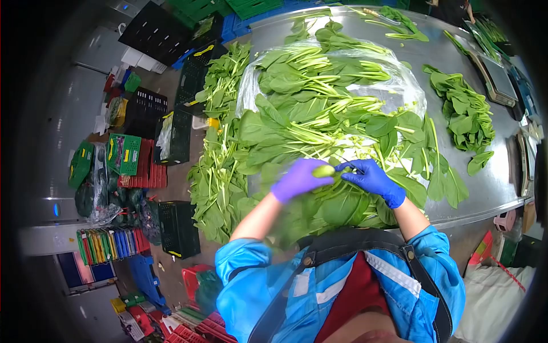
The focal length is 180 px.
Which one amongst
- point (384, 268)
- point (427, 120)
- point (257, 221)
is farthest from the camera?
point (427, 120)

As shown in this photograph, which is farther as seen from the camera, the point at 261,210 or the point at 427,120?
the point at 427,120

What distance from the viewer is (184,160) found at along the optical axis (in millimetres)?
1607

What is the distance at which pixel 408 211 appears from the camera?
313 mm

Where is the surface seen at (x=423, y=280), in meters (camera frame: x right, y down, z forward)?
(0.207, 0.142, 0.164)

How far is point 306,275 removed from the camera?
22.6cm

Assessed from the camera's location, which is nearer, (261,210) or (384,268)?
(384,268)

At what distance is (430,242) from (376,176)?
196mm

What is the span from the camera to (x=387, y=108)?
50.2 cm

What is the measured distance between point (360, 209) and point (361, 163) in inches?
6.91

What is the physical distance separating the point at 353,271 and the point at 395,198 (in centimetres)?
18.7

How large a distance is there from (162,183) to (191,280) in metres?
1.181

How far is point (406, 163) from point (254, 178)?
0.542 meters

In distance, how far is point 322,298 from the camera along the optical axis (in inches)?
7.08

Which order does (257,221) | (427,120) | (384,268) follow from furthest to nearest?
(427,120) → (257,221) → (384,268)

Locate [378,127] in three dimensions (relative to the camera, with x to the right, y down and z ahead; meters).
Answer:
(0.303, -0.175, 0.475)

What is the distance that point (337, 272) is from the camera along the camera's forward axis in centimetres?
21.0

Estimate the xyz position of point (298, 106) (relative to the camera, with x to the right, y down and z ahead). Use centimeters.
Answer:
(6.0, -27.1, 58.0)

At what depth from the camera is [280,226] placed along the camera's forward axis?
1.870 ft

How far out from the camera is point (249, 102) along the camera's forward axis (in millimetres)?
655

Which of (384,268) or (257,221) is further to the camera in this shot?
(257,221)

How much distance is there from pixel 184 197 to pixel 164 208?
279mm

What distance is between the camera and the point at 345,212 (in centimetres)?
46.6
